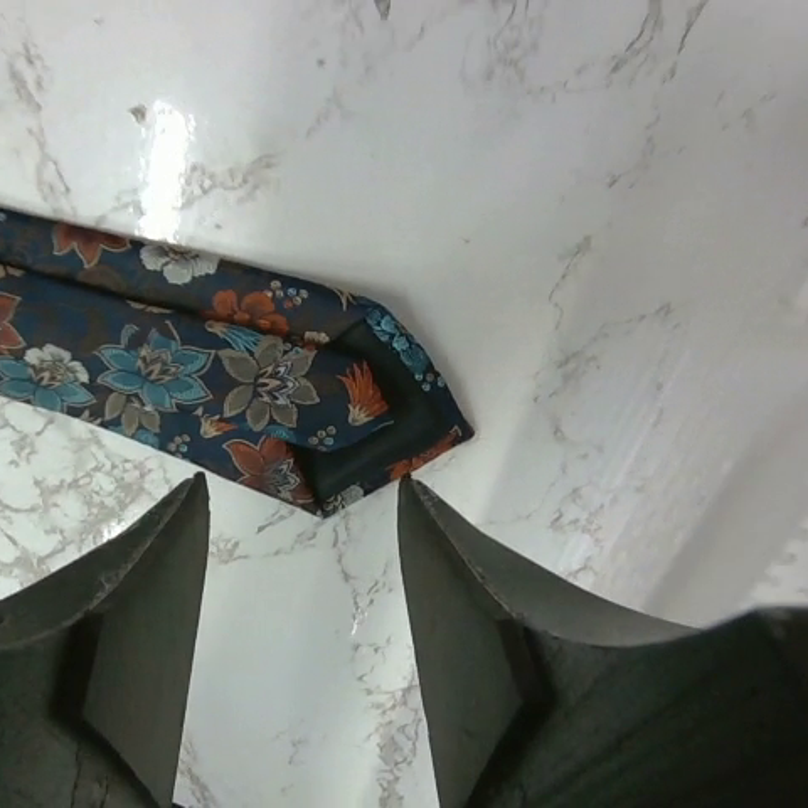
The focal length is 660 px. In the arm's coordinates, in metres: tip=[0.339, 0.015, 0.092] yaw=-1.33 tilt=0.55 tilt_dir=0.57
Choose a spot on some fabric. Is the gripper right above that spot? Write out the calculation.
Fabric: pixel (273, 379)
Where the gripper would land: (341, 403)
Gap right in the picture ≈ -0.022 m
Gap up in the picture ≈ 0.006 m
Picture right, in the arm's axes = (cos(yaw), sin(yaw)) = (cos(-1.33), sin(-1.33)) = (0.238, -0.971)
Picture up, in the arm's axes = (-sin(yaw), cos(yaw)) = (0.971, 0.238)
Move = gap right · picture right + gap up · picture up = -0.022 · (0.238, -0.971) + 0.006 · (0.971, 0.238) = (0.001, 0.023) m
Goal = tip + move = (0.339, 0.015) + (0.001, 0.023) = (0.340, 0.038) m
Distance to move = √(0.001² + 0.023²) = 0.023 m
Lined up (within 0.02 m)? 0.023 ≥ 0.02, so no
